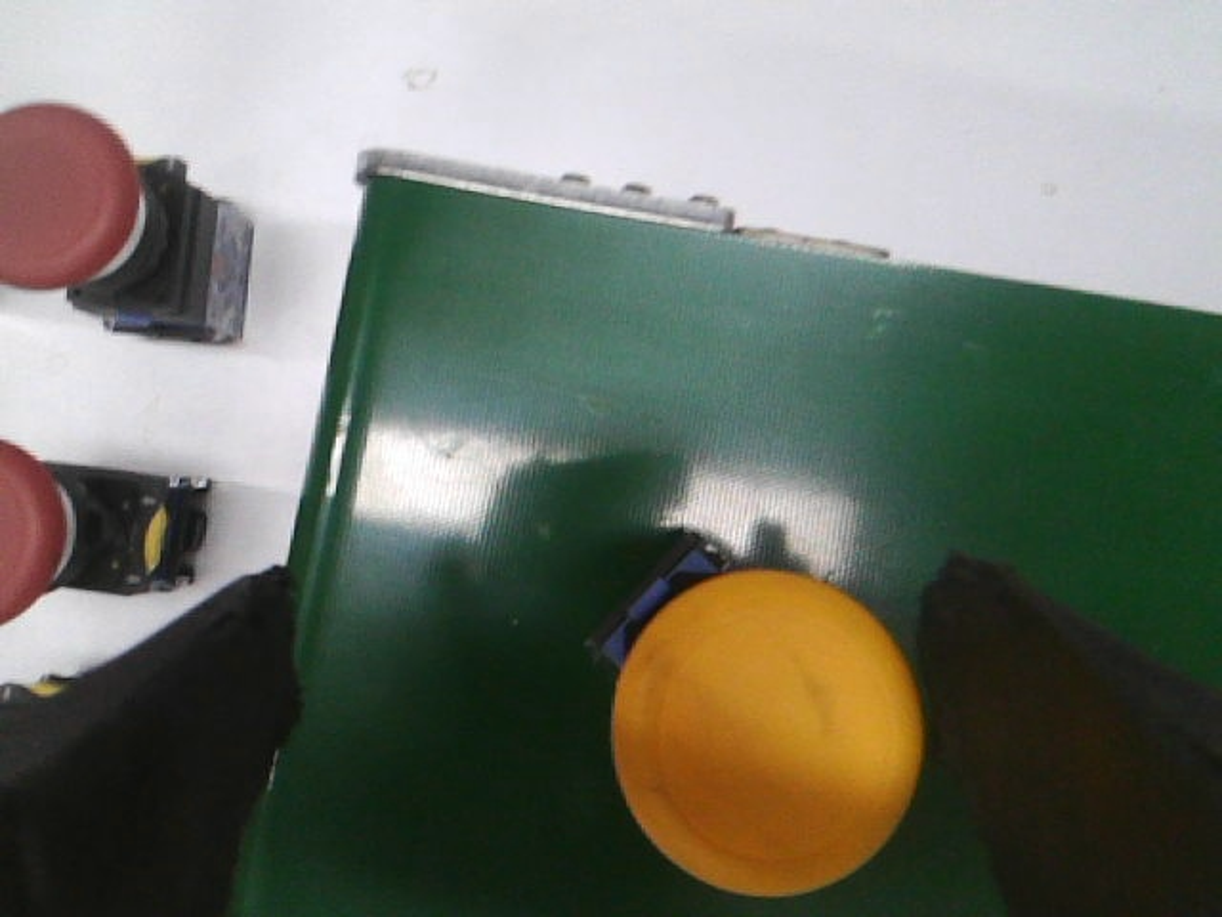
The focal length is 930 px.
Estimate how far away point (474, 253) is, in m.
0.193
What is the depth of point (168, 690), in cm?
8.0
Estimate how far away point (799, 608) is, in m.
0.127
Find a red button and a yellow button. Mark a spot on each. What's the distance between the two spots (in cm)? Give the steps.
Red button: pixel (69, 180), depth ≈ 18.9 cm
Yellow button: pixel (770, 736), depth ≈ 12.3 cm
Gap in the image plane ≈ 15.7 cm
Depth gap = 18.9 − 12.3 = 6.6 cm
Distance = √(gap in the image plane² + depth gap²) = √(15.7² + 6.6²) = 17.0 cm
